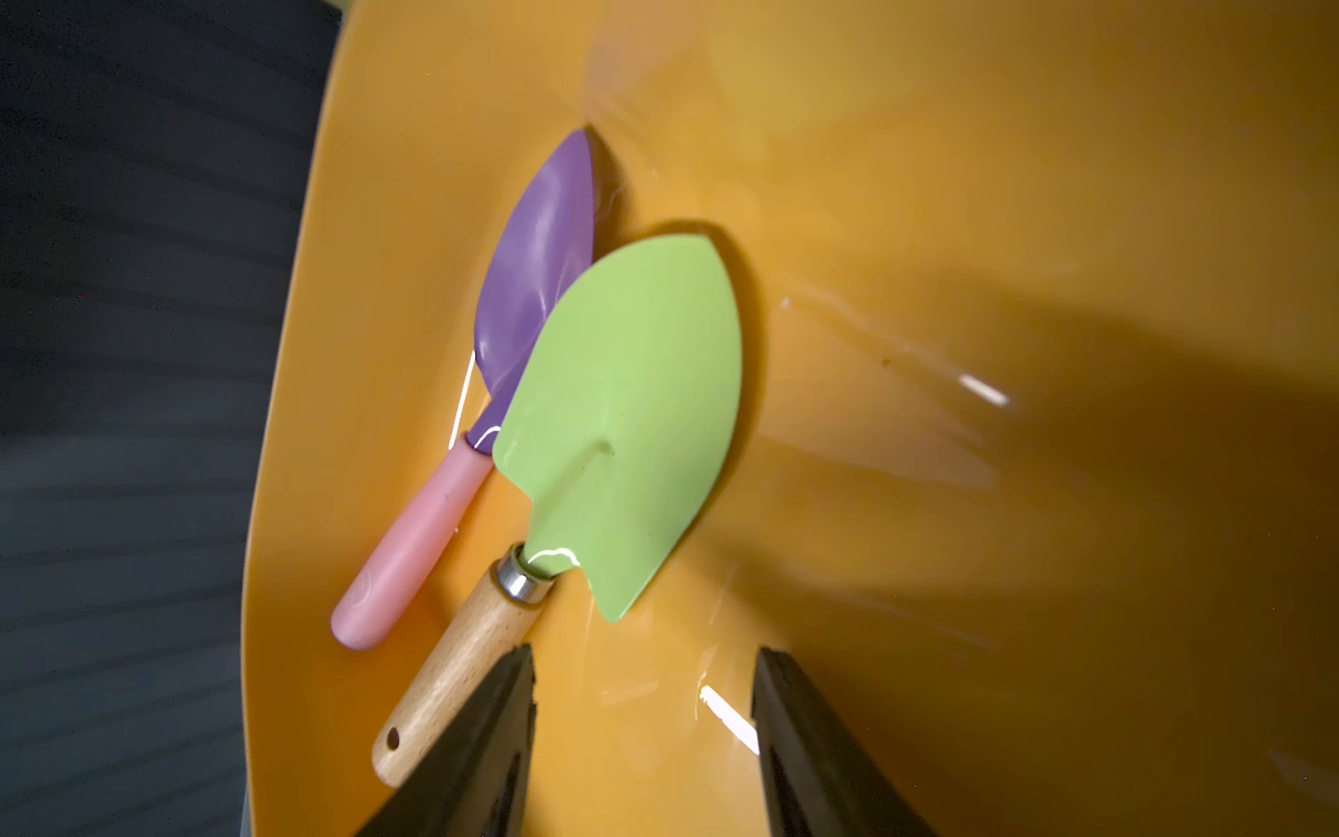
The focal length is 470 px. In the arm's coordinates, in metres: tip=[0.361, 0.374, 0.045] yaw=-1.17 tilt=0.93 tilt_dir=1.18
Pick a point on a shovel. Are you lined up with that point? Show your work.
Shovel: pixel (541, 257)
Going straight down, the gripper lands at: (652, 678)
Gap right in the picture ≈ -0.055 m
Gap up in the picture ≈ 0.104 m
Picture right, in the arm's axes = (cos(yaw), sin(yaw)) = (cos(-1.17), sin(-1.17)) = (0.390, -0.921)
Picture up, in the arm's axes = (-sin(yaw), cos(yaw)) = (0.921, 0.390)
Move = gap right × picture right + gap up × picture up = -0.055 × (0.390, -0.921) + 0.104 × (0.921, 0.390) = (0.074, 0.091) m
Target = tip + move = (0.361, 0.374) + (0.074, 0.091) = (0.435, 0.465) m
Distance to move = √(0.074² + 0.091²) = 0.117 m
Lined up (within 0.02 m)? 0.117 ≥ 0.02, so no
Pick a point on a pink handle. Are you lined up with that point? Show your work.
Pink handle: pixel (397, 568)
Going straight down, the gripper lands at: (652, 678)
Gap right in the picture ≈ -0.142 m
Gap up in the picture ≈ 0.004 m
Picture right, in the arm's axes = (cos(yaw), sin(yaw)) = (cos(-1.17), sin(-1.17)) = (0.390, -0.921)
Picture up, in the arm's axes = (-sin(yaw), cos(yaw)) = (0.921, 0.390)
Move = gap right × picture right + gap up × picture up = -0.142 × (0.390, -0.921) + 0.004 × (0.921, 0.390) = (-0.052, 0.132) m
Target = tip + move = (0.361, 0.374) + (-0.052, 0.132) = (0.309, 0.506) m
Distance to move = √((-0.052)² + 0.132²) = 0.142 m
Lined up (within 0.02 m)? 0.142 ≥ 0.02, so no
